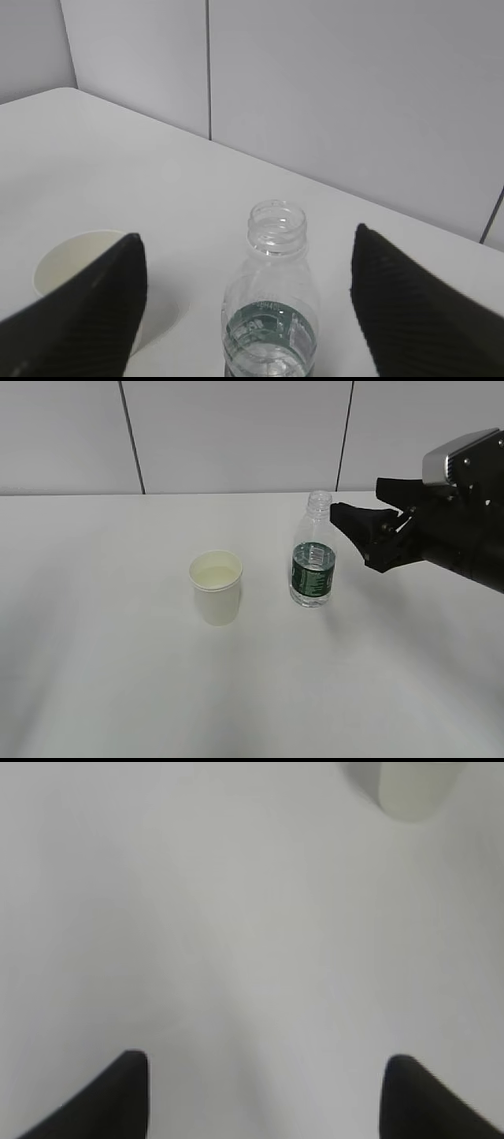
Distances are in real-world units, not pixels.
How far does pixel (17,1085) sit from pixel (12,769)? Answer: Estimated: 274 millimetres.
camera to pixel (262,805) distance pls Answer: Roughly 416 millimetres.
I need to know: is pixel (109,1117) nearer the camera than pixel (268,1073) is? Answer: yes
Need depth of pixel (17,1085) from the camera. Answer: It's 332 millimetres away.
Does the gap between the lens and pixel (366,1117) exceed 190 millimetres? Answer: yes
